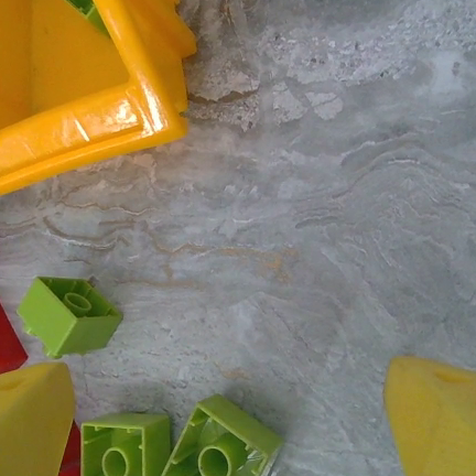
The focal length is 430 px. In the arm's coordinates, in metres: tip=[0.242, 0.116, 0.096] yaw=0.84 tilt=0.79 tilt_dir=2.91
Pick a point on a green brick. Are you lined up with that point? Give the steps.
Green brick: at (126, 445)
Going straight down, the gripper lands at: (321, 352)
Error right in the image ≈ -0.075 m
Error up in the image ≈ -0.035 m
Image right, in the arm's axes = (cos(yaw), sin(yaw)) = (cos(0.84), sin(0.84)) = (0.667, 0.745)
Image up, in the arm's axes = (-sin(yaw), cos(yaw)) = (-0.745, 0.667)
Move = error right × image right + error up × image up = -0.075 × (0.667, 0.745) + (-0.035) × (-0.745, 0.667) = (-0.024, -0.079) m
New position = tip + move = (0.242, 0.116) + (-0.024, -0.079) = (0.218, 0.037) m
Length of the move = √((-0.024)² + (-0.079)²) = 0.083 m
Lined up (within 0.02 m)? 0.083 ≥ 0.02, so no
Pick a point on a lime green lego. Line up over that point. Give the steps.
Lime green lego: at (64, 311)
Going straight down, the gripper lands at: (321, 352)
Error right in the image ≈ -0.100 m
Error up in the image ≈ 0.018 m
Image right, in the arm's axes = (cos(yaw), sin(yaw)) = (cos(0.84), sin(0.84)) = (0.667, 0.745)
Image up, in the arm's axes = (-sin(yaw), cos(yaw)) = (-0.745, 0.667)
Move = error right × image right + error up × image up = -0.100 × (0.667, 0.745) + 0.018 × (-0.745, 0.667) = (-0.080, -0.062) m
New position = tip + move = (0.242, 0.116) + (-0.080, -0.062) = (0.162, 0.054) m
Length of the move = √((-0.080)² + (-0.062)²) = 0.101 m
Lined up before moving (within 0.02 m)? 0.101 ≥ 0.02, so no
